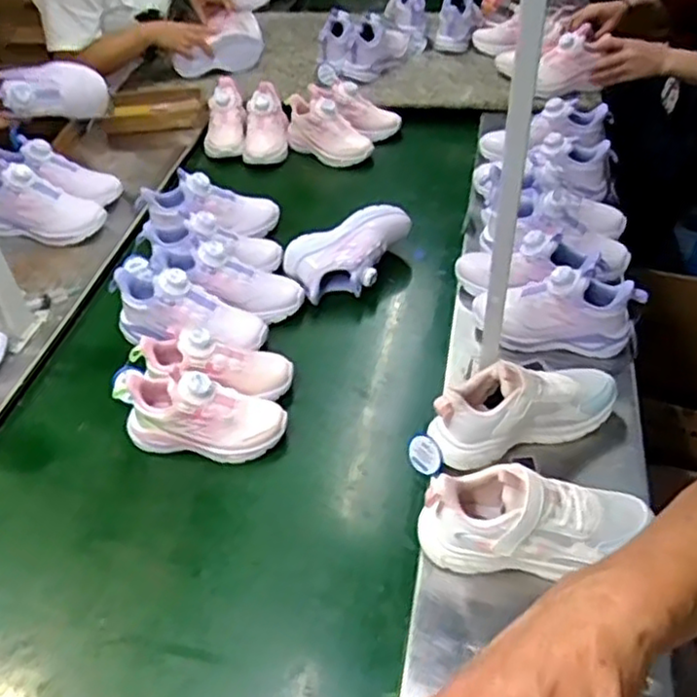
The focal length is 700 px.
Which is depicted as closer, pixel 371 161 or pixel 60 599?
pixel 60 599

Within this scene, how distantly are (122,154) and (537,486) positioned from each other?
4.059 ft

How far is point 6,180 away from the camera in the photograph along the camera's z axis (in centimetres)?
115.7

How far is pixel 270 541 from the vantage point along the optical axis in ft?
2.578

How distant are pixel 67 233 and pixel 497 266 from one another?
797 mm

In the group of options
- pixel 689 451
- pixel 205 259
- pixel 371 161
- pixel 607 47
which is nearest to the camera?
pixel 205 259

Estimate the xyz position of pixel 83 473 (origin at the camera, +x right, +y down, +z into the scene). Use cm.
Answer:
(-33.1, 15.6, 86.9)

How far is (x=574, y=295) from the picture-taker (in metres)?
0.873

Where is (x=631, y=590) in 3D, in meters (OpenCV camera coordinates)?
(0.121, 0.103, 0.297)

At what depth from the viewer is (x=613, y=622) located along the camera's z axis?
0.932ft

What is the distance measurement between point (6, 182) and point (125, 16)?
66.0cm

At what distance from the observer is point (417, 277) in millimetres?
1114

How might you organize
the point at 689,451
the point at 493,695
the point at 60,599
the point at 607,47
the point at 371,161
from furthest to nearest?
1. the point at 371,161
2. the point at 607,47
3. the point at 689,451
4. the point at 60,599
5. the point at 493,695

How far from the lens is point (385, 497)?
82.8 centimetres

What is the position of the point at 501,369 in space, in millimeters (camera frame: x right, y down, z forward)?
(164, 22, 745)

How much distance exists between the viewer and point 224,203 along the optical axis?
119.2 cm

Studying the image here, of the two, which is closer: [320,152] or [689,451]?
[689,451]

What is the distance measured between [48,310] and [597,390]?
2.612 ft

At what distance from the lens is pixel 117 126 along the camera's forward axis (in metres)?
1.529

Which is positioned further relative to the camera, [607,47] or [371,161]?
[371,161]

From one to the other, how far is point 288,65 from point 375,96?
25.6cm

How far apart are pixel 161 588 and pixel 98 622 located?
7.0 cm

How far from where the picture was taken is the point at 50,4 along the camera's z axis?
1506mm
